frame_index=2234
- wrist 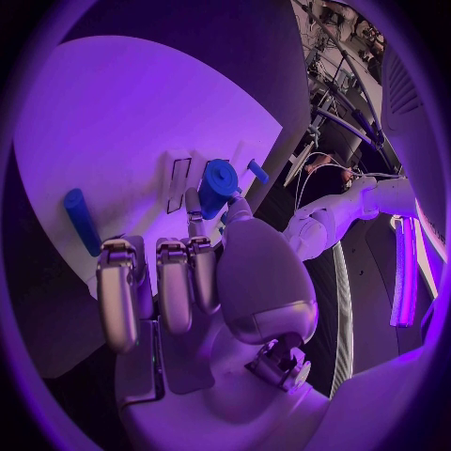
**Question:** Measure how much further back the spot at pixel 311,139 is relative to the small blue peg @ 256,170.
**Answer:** By about 934 mm.

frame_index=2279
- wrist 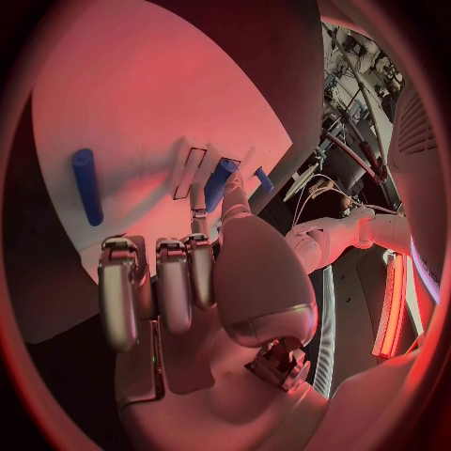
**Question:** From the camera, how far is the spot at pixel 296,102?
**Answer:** That's 147 mm.

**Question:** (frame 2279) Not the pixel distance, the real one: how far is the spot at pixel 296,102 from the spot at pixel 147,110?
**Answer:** Somewhere around 216 mm.

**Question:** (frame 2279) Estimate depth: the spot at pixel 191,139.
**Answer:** That's 102 mm.

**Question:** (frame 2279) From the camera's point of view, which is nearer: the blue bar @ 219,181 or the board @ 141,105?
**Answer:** Going with the board.

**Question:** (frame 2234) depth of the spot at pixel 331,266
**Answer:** About 2064 mm.

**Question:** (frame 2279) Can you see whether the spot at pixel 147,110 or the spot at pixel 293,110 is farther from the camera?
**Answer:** The spot at pixel 293,110 is more distant.

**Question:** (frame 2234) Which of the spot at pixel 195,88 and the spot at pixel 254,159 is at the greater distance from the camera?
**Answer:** The spot at pixel 254,159 is deeper.

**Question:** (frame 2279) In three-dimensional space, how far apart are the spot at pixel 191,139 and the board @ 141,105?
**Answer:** It's about 51 mm.

